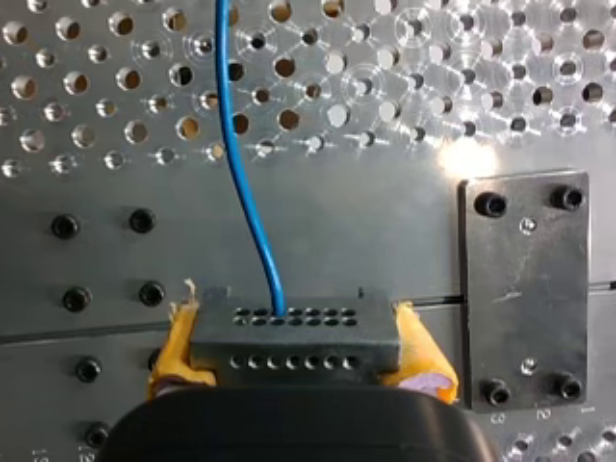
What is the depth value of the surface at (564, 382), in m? 0.248
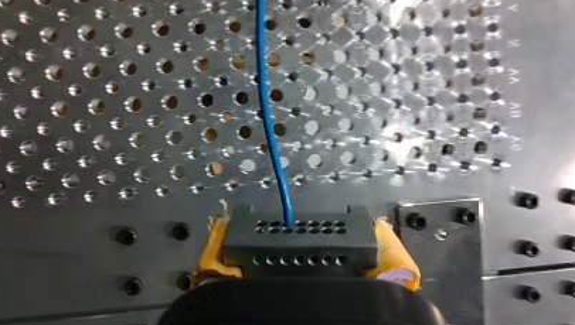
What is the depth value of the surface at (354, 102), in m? 0.251
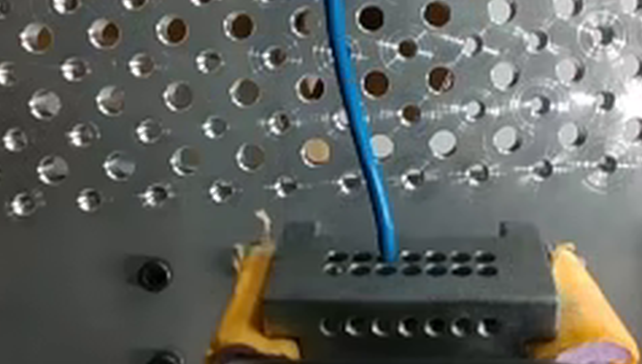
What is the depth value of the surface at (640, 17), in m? 0.239
